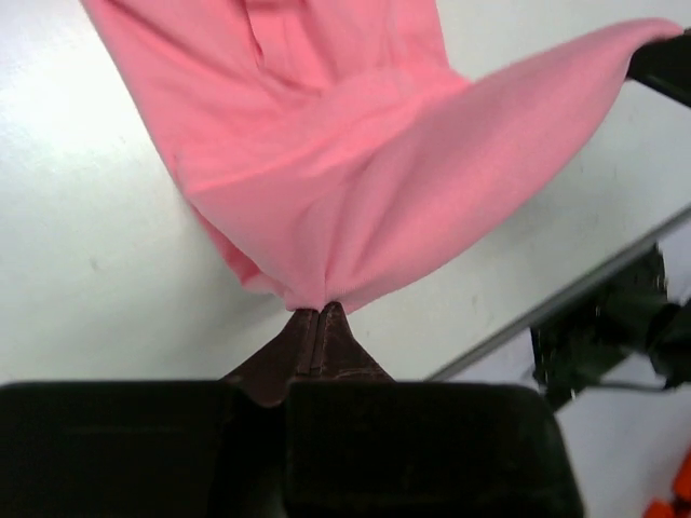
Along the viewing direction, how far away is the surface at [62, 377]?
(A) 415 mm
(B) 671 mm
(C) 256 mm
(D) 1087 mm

C

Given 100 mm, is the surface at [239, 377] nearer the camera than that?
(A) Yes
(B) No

A

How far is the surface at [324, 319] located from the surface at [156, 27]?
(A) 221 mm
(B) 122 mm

A

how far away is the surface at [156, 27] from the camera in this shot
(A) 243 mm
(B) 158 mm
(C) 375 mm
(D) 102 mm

A

